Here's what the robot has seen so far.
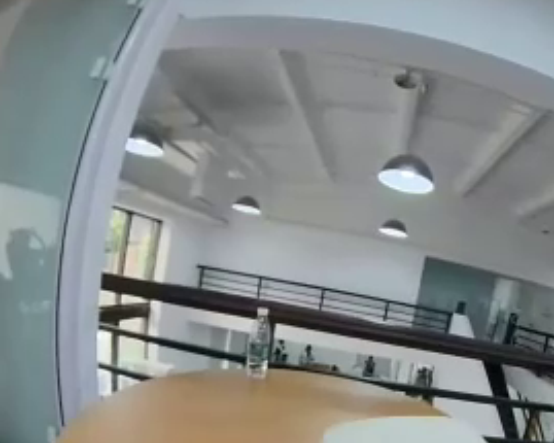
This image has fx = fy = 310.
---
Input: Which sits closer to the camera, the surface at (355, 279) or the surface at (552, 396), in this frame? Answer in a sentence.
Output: I'd say the surface at (552, 396).
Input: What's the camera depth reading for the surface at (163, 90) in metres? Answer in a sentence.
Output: That's 4.80 meters.
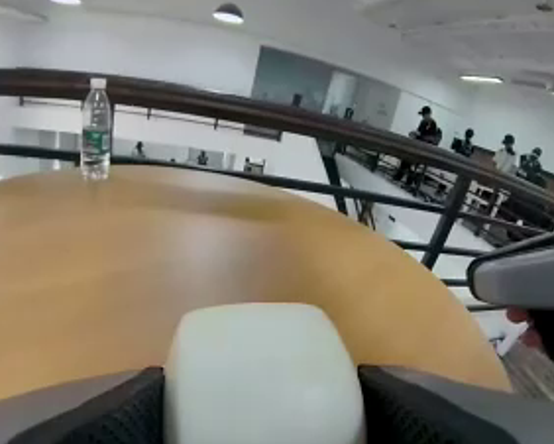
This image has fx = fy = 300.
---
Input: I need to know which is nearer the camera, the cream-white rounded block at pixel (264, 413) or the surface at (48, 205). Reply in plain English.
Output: The cream-white rounded block at pixel (264, 413), by the look of it.
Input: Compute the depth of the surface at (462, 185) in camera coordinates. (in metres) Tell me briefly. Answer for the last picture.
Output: 1.12 meters from the camera.
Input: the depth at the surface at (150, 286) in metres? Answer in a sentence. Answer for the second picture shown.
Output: Its depth is about 0.35 meters.
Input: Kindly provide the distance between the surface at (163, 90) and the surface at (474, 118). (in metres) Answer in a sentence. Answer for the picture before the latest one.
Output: I get 4.39 meters.
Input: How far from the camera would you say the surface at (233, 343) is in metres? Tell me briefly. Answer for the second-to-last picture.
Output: 7.00 meters, roughly.
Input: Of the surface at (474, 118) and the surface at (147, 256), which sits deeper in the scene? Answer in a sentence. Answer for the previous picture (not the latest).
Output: The surface at (147, 256) is further.
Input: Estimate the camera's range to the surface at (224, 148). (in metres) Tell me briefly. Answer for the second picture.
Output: Close to 6.22 meters.
